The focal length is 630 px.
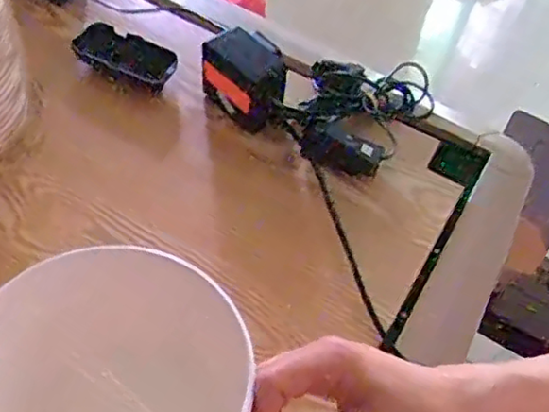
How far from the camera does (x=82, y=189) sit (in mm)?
584

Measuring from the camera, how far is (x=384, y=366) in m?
0.357

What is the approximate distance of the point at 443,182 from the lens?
625 millimetres

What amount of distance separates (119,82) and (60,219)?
16.9 cm

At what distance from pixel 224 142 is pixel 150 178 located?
8.2 centimetres

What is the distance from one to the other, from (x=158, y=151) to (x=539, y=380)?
39.4 centimetres

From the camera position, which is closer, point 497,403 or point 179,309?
point 497,403

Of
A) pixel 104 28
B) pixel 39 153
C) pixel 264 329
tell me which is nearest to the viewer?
pixel 264 329

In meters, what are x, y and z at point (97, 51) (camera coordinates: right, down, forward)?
(-0.185, -0.162, 0.659)

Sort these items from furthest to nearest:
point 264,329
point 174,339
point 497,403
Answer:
point 264,329, point 174,339, point 497,403

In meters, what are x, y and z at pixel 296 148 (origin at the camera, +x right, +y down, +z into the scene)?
(0.021, -0.055, 0.608)

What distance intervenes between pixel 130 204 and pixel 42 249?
0.089 meters

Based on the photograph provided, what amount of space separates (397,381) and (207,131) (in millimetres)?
362

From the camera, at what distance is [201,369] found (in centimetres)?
43.8

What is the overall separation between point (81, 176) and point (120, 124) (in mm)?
73

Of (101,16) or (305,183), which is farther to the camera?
(101,16)

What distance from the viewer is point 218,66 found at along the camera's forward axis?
616 mm

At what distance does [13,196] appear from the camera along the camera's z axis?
1.868 feet

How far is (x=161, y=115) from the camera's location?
64.5cm

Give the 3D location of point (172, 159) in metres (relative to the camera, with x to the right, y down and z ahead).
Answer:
(-0.101, -0.046, 0.623)

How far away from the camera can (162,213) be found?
1.910 ft

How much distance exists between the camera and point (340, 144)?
2.003 ft
